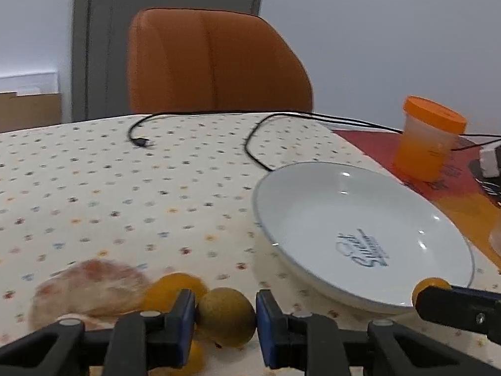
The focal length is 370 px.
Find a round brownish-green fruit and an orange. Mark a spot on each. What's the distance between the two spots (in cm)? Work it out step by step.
Round brownish-green fruit: pixel (224, 312), depth ≈ 12.8 cm
Orange: pixel (161, 296), depth ≈ 20.9 cm
Gap in the image plane ≈ 4.0 cm
Depth gap = 20.9 - 12.8 = 8.1 cm
Distance = √(gap in the image plane² + depth gap²) = √(4.0² + 8.1²) = 9.0 cm
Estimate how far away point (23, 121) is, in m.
1.420
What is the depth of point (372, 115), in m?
1.156
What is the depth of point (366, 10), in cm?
106.5
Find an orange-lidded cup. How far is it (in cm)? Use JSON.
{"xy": [430, 133], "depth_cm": 45.8}
